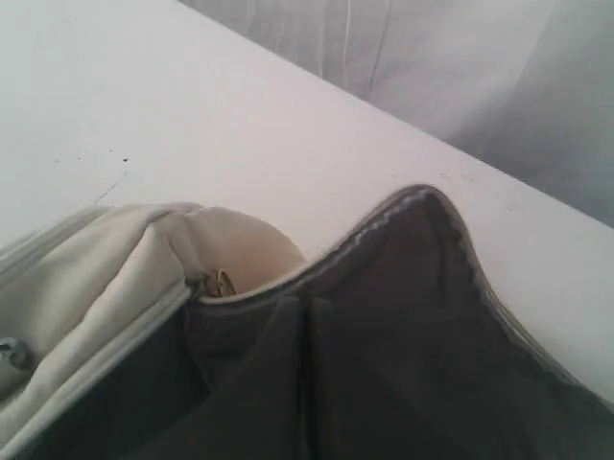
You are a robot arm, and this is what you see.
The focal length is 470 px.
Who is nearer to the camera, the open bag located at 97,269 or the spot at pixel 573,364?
the open bag located at 97,269
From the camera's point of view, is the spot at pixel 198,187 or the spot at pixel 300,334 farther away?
the spot at pixel 198,187
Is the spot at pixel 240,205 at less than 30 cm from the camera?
nope
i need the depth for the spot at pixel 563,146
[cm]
~52.8 cm
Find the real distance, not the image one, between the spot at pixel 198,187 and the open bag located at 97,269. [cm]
~24.8 cm
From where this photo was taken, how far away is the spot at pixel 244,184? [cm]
~46.3 cm
